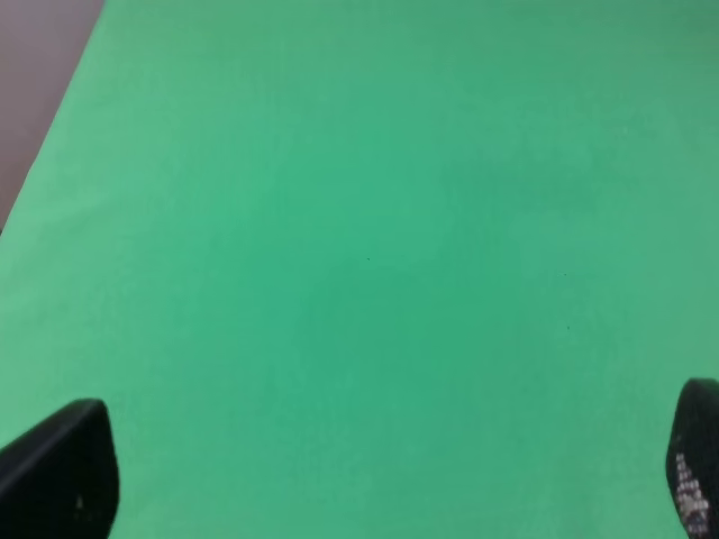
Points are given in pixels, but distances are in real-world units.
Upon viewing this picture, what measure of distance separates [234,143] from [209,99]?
0.06 metres

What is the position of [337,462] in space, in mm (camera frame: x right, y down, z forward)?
(-11, 105, 365)

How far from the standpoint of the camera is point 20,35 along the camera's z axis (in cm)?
70.7

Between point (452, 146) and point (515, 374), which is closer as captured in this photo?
point (515, 374)

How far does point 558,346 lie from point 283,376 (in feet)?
0.53

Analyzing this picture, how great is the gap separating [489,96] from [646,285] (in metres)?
0.20

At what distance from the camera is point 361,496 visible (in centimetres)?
35.3

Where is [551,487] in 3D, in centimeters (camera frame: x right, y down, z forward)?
(9.9, 11.4, 35.4)

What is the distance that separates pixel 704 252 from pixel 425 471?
235 millimetres

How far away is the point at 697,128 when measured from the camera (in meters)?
0.51

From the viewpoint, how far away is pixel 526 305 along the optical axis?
0.42 metres

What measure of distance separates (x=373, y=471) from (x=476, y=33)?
1.288 feet

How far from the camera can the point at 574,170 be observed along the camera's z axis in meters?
0.49

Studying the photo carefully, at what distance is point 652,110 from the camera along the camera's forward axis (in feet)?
1.73

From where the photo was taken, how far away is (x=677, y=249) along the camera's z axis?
0.45 meters

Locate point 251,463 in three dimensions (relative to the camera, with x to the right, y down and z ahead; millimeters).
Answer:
(-57, 105, 366)

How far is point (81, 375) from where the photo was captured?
15.80 inches

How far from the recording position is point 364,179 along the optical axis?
1.619 feet

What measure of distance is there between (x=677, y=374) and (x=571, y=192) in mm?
146
